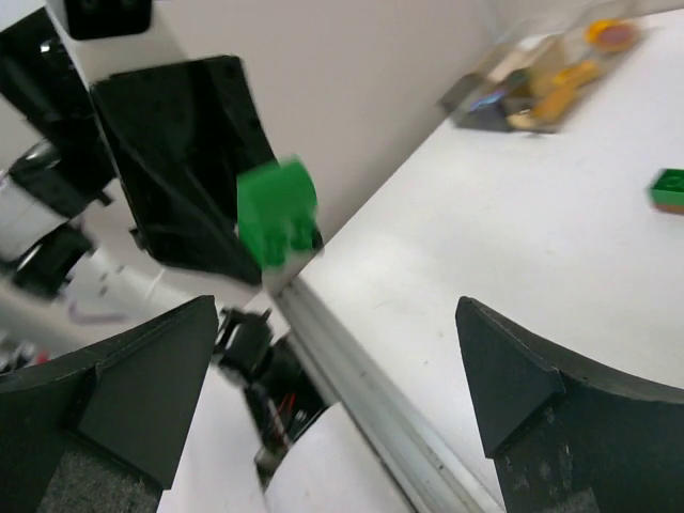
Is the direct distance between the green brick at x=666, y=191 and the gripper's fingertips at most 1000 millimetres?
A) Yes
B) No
A

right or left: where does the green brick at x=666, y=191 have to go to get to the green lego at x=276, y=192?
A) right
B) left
B

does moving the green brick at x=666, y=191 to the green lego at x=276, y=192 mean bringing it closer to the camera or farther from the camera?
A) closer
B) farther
A

